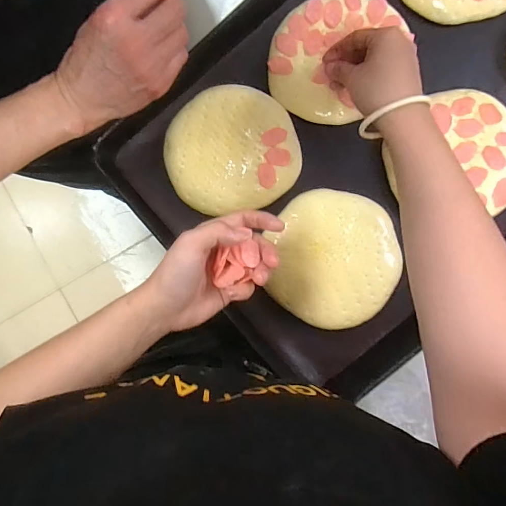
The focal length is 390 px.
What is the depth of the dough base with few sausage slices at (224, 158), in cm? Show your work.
Edges: (163, 152), (302, 152)
True size ~ 16.1 cm
Apparent size = 302 - 163 = 139 px
Depth = focal length * true size / apparent size = 390 * 16.1 / 139 = 45.2 cm
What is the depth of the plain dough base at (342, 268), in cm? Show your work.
Edges: (334, 189), (334, 331)
True size ~ 16.0 cm
Apparent size = 331 - 189 = 142 px
Depth = focal length * true size / apparent size = 390 * 16.0 / 142 = 43.9 cm
